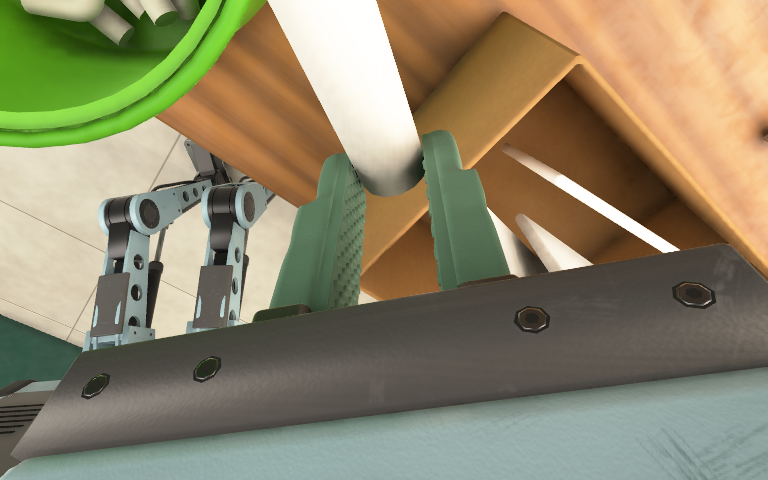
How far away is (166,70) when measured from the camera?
0.948 ft

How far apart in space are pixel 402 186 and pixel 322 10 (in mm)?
61

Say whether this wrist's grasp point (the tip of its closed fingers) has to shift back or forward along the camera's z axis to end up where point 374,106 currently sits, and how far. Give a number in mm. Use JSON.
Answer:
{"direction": "back", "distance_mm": 37}

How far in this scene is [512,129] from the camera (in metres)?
0.529

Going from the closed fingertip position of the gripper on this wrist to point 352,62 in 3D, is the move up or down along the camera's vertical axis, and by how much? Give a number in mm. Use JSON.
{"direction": "up", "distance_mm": 17}

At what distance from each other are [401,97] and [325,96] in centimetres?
2.2

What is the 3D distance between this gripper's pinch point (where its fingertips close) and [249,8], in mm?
319

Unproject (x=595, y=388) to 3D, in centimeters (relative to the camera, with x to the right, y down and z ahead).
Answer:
(2.5, 1.8, 5.0)

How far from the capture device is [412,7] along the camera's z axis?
17.95 inches

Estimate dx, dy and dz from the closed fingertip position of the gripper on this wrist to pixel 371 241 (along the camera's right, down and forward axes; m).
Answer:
(-0.015, 0.028, 0.251)

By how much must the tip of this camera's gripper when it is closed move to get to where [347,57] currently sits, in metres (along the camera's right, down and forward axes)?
(-0.012, -0.018, -0.049)

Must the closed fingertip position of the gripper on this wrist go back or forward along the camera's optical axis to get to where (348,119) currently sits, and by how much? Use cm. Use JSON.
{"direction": "back", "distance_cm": 3.4}

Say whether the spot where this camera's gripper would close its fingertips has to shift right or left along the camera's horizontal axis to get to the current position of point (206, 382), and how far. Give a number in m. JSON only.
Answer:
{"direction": "left", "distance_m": 0.030}

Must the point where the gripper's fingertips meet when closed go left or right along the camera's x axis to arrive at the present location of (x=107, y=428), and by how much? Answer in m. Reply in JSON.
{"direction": "left", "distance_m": 0.044}

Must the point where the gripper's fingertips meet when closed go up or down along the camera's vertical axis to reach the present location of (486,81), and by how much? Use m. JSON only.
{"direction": "up", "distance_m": 0.118}

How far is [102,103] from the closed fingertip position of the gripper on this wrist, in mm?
266

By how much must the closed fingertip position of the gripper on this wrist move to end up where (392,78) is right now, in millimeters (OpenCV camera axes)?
(-1, -17, -38)

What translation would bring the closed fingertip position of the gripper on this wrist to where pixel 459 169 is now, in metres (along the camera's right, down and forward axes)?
(0.018, 0.006, -0.032)

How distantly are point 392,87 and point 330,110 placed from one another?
1.8 cm

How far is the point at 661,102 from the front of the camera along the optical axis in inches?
20.27
